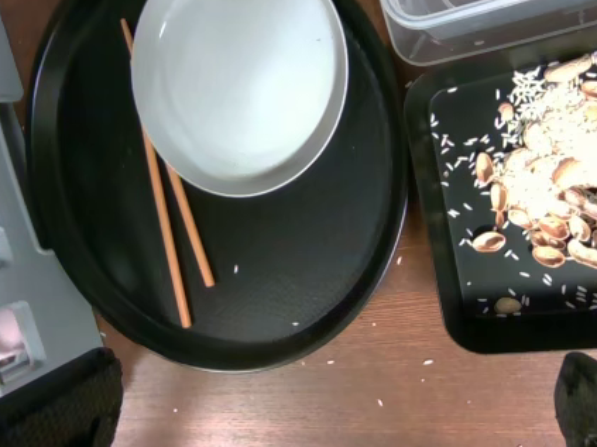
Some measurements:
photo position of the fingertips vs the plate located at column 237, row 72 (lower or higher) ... lower
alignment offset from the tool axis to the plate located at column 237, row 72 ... 8.1 cm to the left; 1.7 cm up
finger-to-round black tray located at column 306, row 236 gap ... 27.4 cm
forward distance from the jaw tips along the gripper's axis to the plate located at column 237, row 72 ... 30.4 cm
